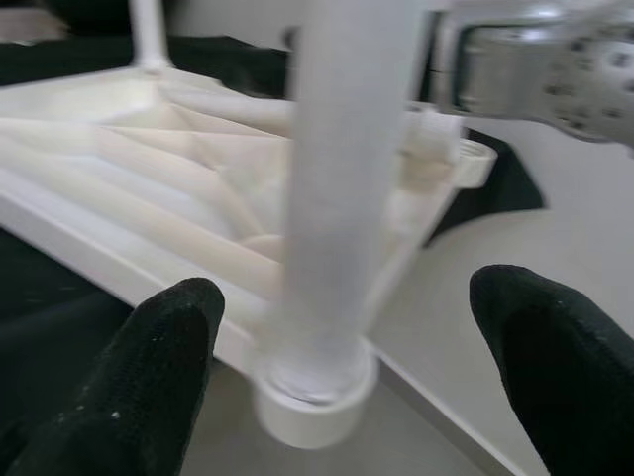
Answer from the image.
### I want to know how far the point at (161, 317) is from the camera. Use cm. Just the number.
7.3

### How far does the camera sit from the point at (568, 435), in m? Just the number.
0.069

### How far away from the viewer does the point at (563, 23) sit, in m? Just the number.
0.188

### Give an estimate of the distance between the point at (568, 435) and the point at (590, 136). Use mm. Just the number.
178

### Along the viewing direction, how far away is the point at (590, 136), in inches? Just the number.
7.8

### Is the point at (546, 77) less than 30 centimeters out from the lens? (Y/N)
Y

